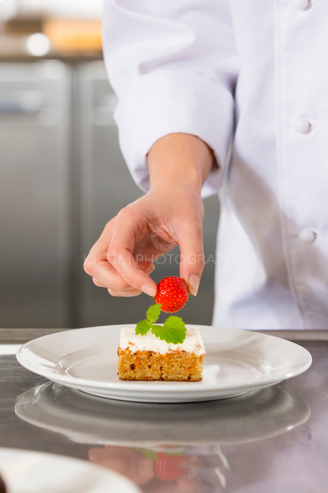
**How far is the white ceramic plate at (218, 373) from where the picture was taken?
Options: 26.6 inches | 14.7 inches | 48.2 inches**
26.6 inches

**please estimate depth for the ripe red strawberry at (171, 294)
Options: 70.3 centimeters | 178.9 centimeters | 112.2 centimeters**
70.3 centimeters

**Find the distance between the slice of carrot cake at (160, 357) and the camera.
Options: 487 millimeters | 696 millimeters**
696 millimeters

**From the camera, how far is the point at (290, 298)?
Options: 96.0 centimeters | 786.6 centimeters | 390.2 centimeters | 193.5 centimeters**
96.0 centimeters

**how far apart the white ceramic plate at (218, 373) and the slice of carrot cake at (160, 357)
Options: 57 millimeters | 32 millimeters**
57 millimeters

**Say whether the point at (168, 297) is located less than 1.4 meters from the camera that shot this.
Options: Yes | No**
Yes

